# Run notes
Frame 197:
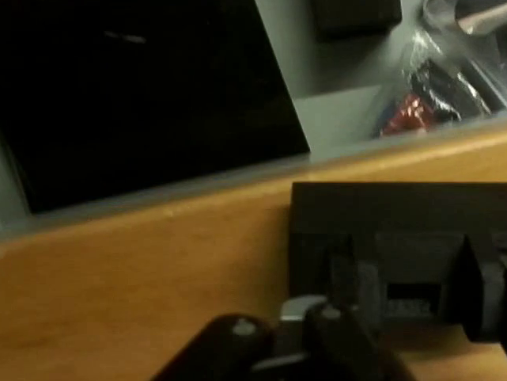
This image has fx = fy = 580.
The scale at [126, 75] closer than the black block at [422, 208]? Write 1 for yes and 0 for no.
0
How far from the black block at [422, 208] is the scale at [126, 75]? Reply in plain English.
The distance is about 8 in.
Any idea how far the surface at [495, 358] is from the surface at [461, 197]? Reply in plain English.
That's roughly 3 in.
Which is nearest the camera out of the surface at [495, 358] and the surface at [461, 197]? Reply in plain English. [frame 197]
That's the surface at [461, 197].
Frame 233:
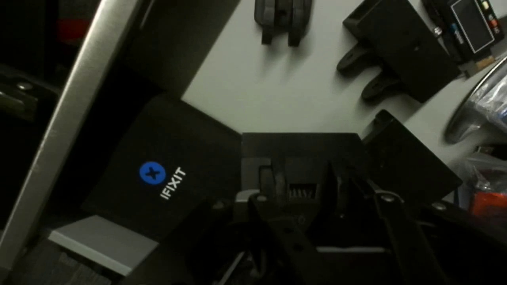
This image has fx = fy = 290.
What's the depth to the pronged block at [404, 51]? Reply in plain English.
The camera is 8 in from the pronged block at [404, 51].
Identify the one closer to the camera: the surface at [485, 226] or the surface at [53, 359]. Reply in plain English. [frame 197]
Pretty sure it's the surface at [485, 226].
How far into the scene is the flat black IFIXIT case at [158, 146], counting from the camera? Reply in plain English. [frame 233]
Roughly 9 in.
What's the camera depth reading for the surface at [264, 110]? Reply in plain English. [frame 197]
It's roughly 12 in from the lens.
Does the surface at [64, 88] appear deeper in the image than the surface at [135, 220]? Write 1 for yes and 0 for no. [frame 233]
0
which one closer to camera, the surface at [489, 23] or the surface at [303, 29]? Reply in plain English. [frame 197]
The surface at [489, 23] is nearer.
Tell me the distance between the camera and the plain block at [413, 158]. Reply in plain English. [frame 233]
Approximately 9 in.
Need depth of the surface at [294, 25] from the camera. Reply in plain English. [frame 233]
8 in or so.
